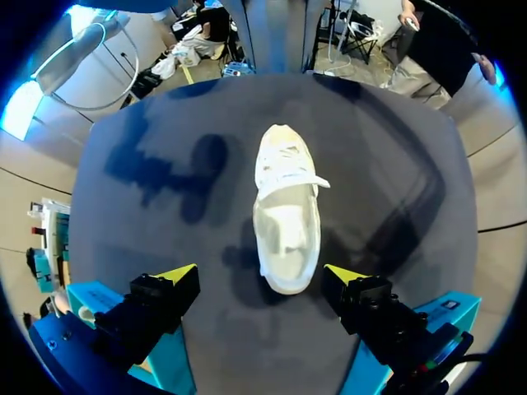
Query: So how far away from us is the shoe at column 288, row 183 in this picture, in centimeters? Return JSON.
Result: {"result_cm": 16.3}
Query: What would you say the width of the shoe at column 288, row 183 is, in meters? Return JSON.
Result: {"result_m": 0.079}
